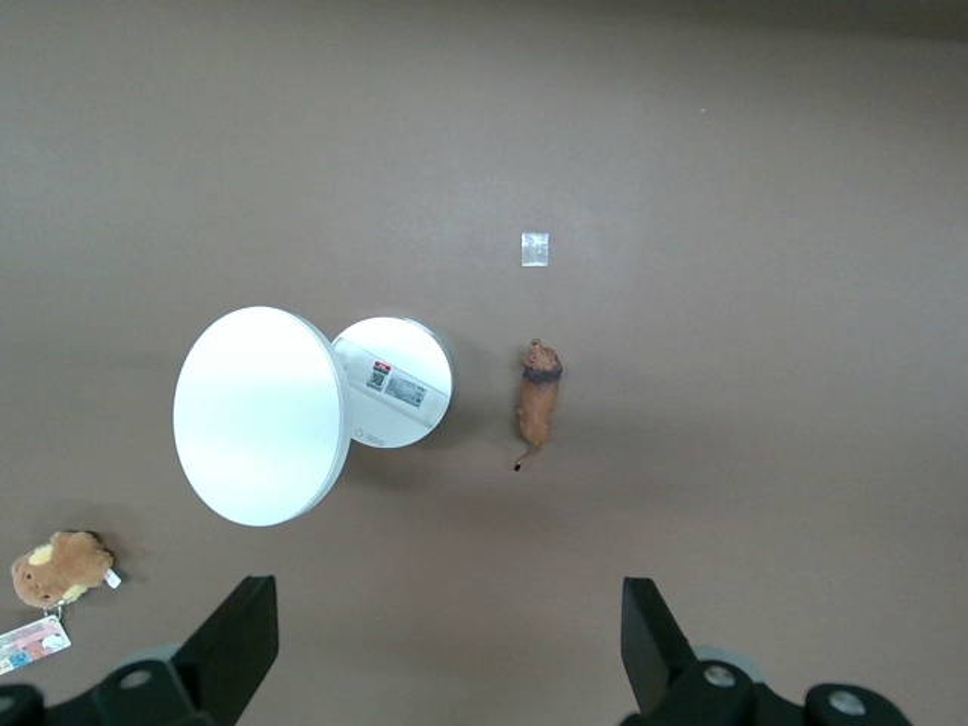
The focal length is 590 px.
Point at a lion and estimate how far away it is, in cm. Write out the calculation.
Pixel: (537, 404)
Endpoints: (517, 404), (555, 408)
Size in pixels = sqrt((555 - 517)^2 + (408 - 404)^2) = 38 px
Real size ≈ 3.3 cm
Distance = focal length * real size / size in pixels = 590 * 3.3 / 38 = 51.2 cm
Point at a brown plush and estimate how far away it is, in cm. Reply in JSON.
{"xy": [61, 567], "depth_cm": 54.4}
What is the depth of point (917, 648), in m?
0.578
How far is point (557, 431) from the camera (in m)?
0.556
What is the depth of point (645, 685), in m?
0.126
